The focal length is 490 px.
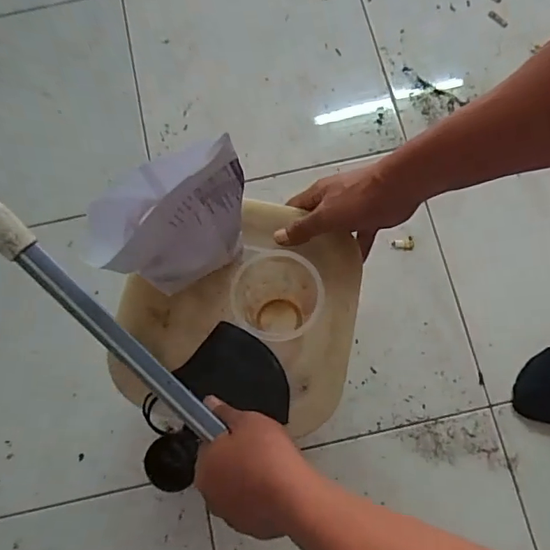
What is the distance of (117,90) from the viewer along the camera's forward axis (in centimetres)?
78.9

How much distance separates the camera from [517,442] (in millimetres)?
655

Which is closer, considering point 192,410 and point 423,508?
point 192,410

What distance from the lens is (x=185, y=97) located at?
798 millimetres

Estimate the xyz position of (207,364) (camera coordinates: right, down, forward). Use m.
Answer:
(-0.062, 0.082, 0.451)

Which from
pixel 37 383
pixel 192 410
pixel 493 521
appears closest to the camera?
pixel 192 410

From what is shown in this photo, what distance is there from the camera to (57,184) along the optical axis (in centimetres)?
75.7

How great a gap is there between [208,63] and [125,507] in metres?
0.685

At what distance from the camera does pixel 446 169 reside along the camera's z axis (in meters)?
0.372

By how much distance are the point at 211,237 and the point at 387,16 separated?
62.2 cm

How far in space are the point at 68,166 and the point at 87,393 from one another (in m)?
0.348

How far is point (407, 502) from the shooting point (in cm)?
64.1

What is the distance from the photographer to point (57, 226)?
0.748 m

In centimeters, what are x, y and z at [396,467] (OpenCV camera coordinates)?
(16.3, 25.8, 65.8)

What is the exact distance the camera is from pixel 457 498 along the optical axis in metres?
0.639

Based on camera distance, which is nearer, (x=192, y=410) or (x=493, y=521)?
(x=192, y=410)

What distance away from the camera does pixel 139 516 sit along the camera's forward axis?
64.7cm

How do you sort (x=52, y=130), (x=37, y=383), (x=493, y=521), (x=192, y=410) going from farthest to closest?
(x=52, y=130)
(x=37, y=383)
(x=493, y=521)
(x=192, y=410)

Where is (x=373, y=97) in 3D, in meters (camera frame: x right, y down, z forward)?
(0.159, -0.285, 0.791)

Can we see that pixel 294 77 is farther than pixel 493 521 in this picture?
Yes

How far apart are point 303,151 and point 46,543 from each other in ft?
2.171

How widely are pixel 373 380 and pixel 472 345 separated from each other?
0.151 metres

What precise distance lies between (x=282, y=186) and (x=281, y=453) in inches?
19.56
